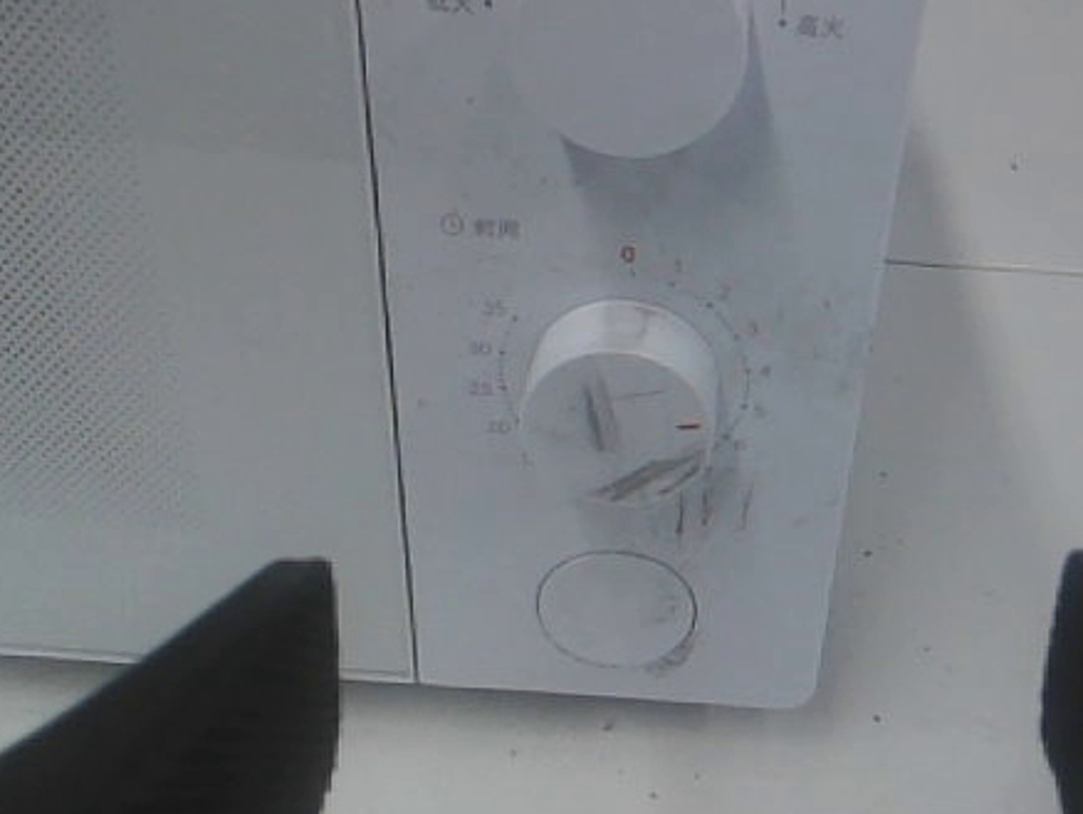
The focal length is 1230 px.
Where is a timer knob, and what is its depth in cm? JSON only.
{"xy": [619, 397], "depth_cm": 22.6}
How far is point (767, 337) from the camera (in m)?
0.237
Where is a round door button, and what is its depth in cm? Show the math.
Pixel: (614, 607)
Endpoints: (537, 609), (693, 609)
Span in the image = 693 − 537 = 156 px
True span ≈ 3.5 cm
Distance from the camera = focal length × true span ÷ span in the image = 1230 × 3.5 ÷ 156 = 27.6 cm
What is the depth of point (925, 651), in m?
0.337
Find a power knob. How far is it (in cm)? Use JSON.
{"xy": [631, 25], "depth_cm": 18.8}
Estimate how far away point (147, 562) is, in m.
0.280
